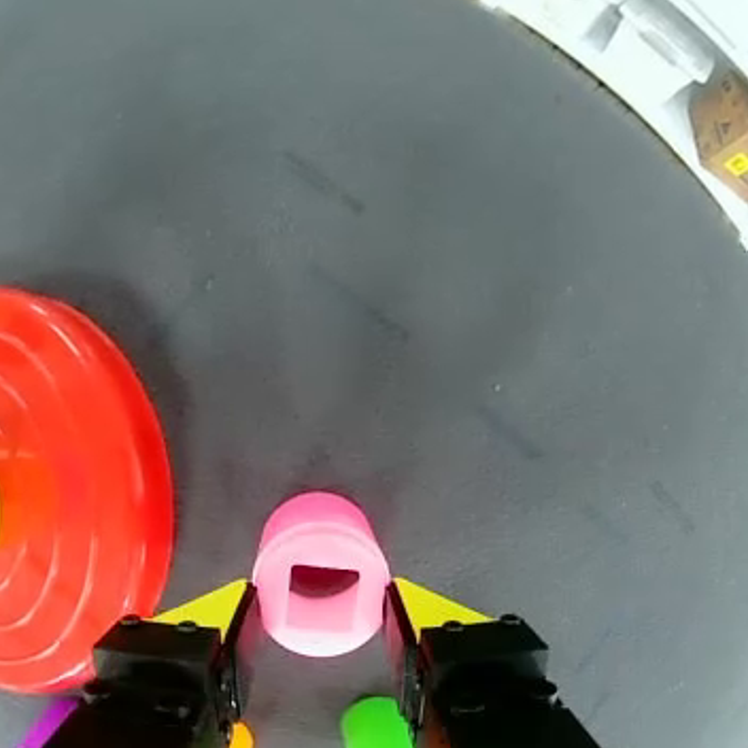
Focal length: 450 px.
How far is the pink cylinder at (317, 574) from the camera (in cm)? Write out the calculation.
Actual size: about 3.2 cm
Endpoints: (253, 574), (387, 574)
Size in pixels = 387 - 253 = 134 px
Depth = focal length * actual size / size in pixels = 450 * 3.2 / 134 = 10.7 cm
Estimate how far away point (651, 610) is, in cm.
17.1
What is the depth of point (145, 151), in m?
0.16
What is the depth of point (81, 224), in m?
0.16
